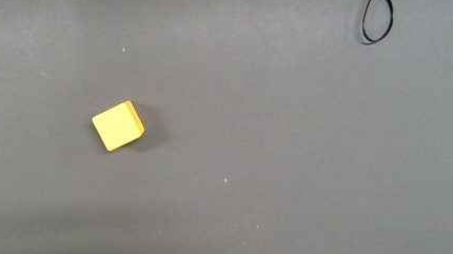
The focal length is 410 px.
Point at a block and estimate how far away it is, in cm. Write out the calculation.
Pixel: (118, 125)
Edge pixels: (110, 108), (128, 143)
Span in the image = sqrt((128 - 110)^2 + (143 - 108)^2) = 39 px
Real span: about 5.1 cm
Distance = focal length * real span / span in the image = 410 * 5.1 / 39 = 53.6 cm
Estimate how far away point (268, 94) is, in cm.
57.2
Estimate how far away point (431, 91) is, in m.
0.564
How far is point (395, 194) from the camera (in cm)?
59.5
